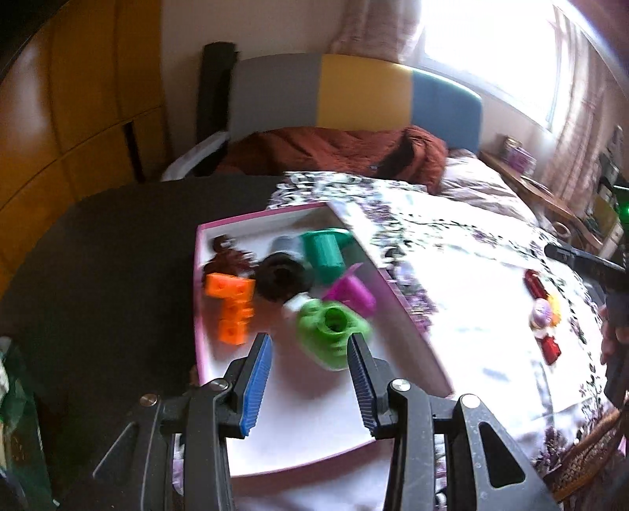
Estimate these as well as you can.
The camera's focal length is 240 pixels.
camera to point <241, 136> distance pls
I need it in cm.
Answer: 85.2
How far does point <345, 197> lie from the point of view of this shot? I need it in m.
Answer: 0.412
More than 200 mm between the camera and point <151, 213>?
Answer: yep
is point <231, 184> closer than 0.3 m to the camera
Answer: nope
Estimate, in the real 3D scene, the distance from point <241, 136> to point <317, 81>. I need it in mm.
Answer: 382
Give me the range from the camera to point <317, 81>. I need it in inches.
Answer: 28.0
